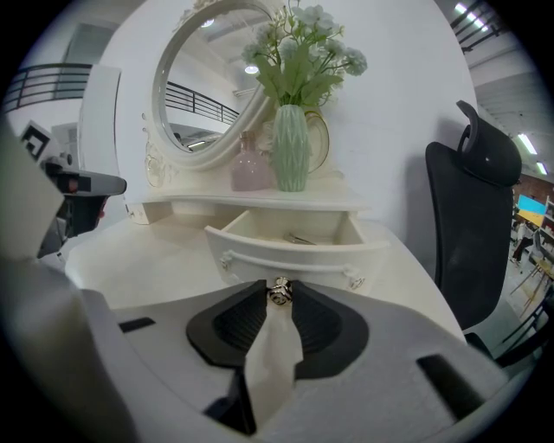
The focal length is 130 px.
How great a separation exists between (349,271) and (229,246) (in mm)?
111

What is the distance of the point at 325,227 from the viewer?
7.65 inches

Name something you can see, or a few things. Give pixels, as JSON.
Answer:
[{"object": "drawer", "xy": [290, 243]}]

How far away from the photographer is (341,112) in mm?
228

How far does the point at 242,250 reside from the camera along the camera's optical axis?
0.11m

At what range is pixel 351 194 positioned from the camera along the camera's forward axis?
0.598 ft

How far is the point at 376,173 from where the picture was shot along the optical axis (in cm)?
25.7

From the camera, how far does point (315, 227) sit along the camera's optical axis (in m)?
0.20

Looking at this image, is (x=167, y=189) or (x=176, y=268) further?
(x=167, y=189)

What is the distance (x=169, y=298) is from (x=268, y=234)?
0.594ft

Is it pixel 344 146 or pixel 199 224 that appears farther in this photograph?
pixel 199 224

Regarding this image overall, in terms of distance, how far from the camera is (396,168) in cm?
23.8

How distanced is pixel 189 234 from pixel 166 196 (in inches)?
4.01

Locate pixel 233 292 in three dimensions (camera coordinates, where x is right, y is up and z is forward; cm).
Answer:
(-3.3, -5.3, 8.3)

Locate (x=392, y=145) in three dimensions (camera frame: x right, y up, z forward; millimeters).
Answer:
(260, 166, 219)

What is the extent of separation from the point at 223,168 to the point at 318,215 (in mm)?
264

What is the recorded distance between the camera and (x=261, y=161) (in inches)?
8.69

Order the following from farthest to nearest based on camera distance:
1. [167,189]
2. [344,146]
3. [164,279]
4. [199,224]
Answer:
[167,189], [199,224], [344,146], [164,279]
